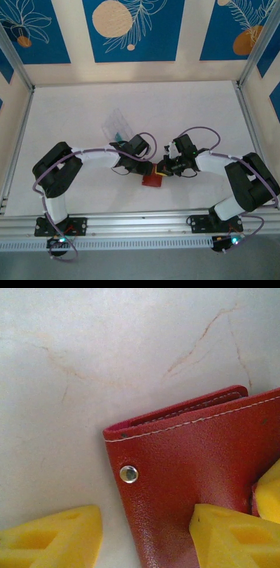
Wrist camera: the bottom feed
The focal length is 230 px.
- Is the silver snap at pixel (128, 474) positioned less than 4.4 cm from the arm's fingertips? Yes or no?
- yes
